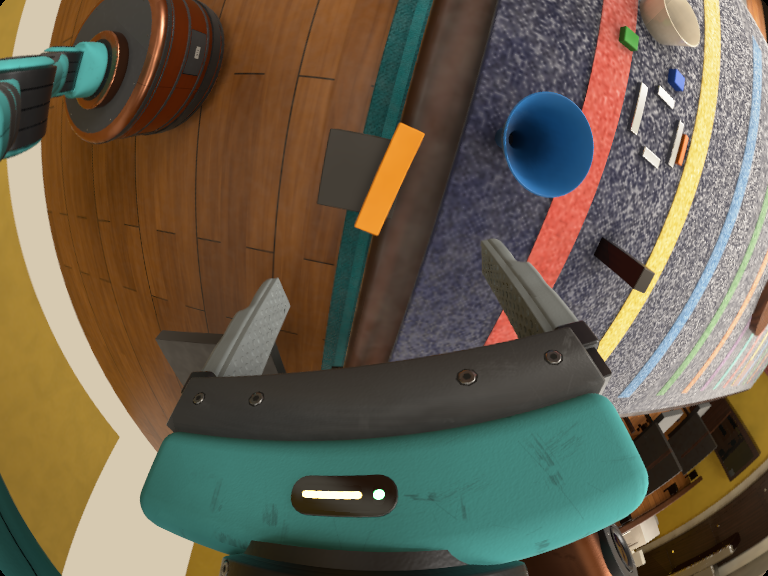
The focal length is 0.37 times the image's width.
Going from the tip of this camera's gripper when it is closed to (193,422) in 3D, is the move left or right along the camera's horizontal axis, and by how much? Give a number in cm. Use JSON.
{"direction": "left", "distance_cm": 4.7}

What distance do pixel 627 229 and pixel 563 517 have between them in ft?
1.713

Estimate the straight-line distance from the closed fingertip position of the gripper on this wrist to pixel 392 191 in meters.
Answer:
0.182

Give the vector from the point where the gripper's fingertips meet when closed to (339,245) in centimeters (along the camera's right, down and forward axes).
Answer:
(-18.5, -17.2, 103.8)

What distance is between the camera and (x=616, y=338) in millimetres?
474

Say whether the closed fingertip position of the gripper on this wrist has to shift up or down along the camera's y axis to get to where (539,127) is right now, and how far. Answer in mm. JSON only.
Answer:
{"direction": "up", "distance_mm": 164}

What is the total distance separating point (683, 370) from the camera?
573 millimetres

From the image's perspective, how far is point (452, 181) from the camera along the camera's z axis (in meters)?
0.338

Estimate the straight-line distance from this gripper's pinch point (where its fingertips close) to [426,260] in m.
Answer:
0.253

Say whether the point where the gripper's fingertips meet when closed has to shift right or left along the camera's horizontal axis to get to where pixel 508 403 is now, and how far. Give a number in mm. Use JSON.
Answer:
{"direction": "right", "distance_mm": 27}

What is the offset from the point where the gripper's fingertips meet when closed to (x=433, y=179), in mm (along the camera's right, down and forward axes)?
(66, -133, 196)

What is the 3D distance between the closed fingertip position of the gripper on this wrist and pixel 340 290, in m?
1.148

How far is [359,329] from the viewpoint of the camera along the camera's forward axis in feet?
1.567

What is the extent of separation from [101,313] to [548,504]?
261.7 centimetres

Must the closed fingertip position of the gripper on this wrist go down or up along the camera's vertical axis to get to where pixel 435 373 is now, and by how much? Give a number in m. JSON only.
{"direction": "down", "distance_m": 0.026}

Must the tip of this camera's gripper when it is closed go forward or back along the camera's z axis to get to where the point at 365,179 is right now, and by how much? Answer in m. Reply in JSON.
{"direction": "forward", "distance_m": 0.151}

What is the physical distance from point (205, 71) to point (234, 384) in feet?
3.796

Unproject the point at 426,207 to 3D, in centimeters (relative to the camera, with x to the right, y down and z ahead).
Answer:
(5.6, -10.7, 36.9)

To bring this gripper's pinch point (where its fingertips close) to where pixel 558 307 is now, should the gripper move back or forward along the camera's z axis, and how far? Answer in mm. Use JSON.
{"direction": "back", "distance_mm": 67}

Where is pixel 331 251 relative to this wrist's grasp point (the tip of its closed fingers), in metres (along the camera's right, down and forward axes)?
(-0.222, -0.149, 1.052)
